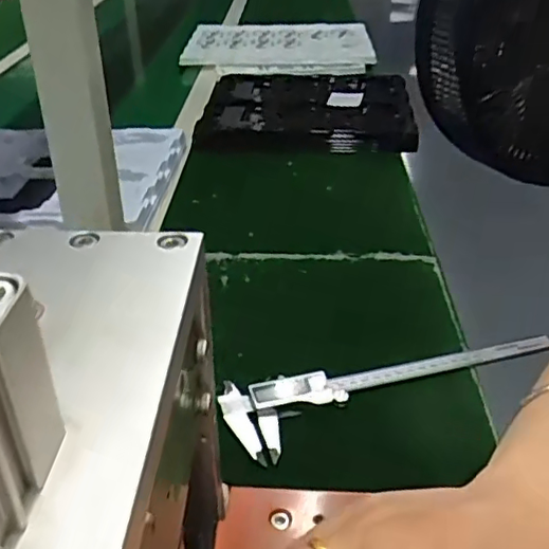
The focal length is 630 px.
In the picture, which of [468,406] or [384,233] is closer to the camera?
[468,406]

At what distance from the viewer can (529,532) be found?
0.225 m

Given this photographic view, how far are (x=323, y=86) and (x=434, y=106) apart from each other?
0.481 meters

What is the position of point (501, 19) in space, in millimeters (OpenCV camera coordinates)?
(230, -259, 646)

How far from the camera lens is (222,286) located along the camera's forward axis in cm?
61.3

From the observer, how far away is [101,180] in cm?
49.0

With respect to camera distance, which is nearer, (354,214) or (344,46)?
(354,214)

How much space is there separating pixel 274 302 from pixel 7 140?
49.0 centimetres

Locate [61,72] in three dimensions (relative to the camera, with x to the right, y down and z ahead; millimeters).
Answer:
(-153, -146, 446)

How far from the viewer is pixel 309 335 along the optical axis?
63.3cm

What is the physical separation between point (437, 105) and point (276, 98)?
43.6cm

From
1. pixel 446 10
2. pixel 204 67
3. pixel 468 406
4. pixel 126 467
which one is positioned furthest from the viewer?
pixel 204 67

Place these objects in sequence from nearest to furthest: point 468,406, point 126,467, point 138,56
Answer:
point 126,467 → point 468,406 → point 138,56

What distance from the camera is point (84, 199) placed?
49.8cm

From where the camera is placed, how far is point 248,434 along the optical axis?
450mm

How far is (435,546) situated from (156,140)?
2.339ft

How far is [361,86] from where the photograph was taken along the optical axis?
1058mm

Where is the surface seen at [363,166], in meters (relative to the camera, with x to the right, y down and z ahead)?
(0.120, -0.147, 0.862)

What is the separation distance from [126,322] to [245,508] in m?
0.142

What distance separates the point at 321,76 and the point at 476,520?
3.290 feet

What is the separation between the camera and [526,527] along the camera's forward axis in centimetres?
22.7

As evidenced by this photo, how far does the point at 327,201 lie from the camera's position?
87.7 cm

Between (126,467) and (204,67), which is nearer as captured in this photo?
(126,467)
